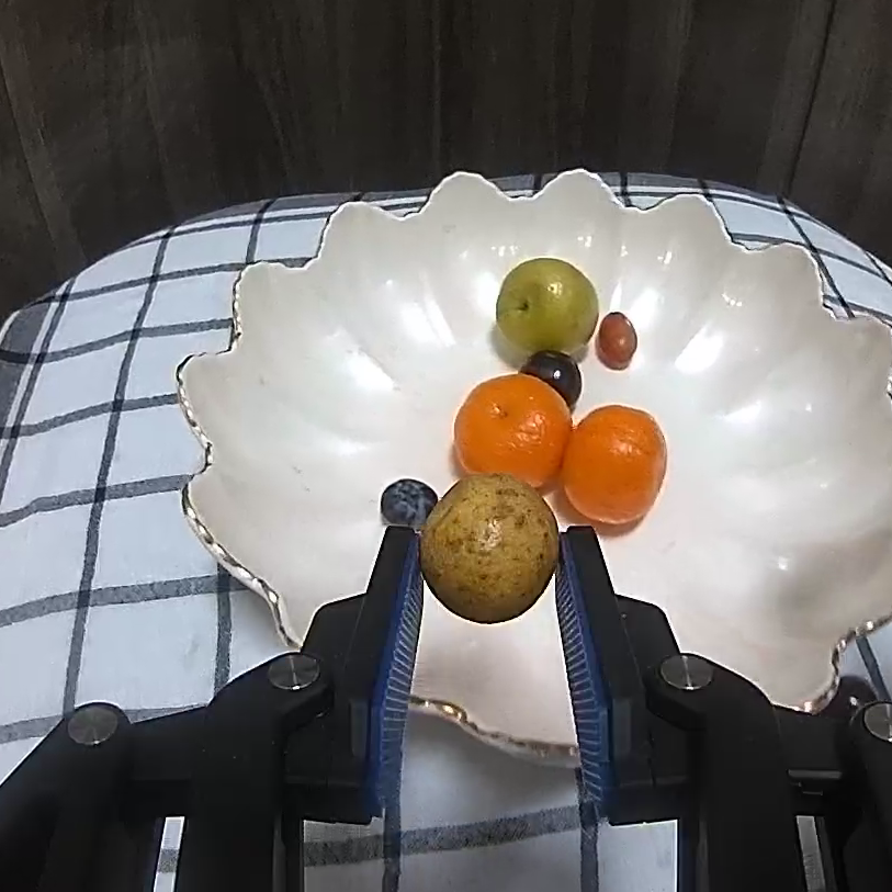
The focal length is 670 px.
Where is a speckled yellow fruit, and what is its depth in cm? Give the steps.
Location: (492, 549)
Endpoints: (446, 609), (532, 488)
Span in pixels = √((532 - 446)² + (609 - 488)²) = 148 px
Physical span ≈ 2.6 cm
Distance from the camera = focal length · physical span / span in pixels = 670 · 2.6 / 148 = 11.8 cm
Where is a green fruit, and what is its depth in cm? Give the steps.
Location: (546, 304)
Endpoints: (495, 308), (598, 308)
Span in pixels = 598 - 495 = 103 px
Physical span ≈ 4.7 cm
Distance from the camera = focal length · physical span / span in pixels = 670 · 4.7 / 103 = 30.6 cm
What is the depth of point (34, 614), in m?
0.214
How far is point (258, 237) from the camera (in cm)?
41.0
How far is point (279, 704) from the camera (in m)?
0.070
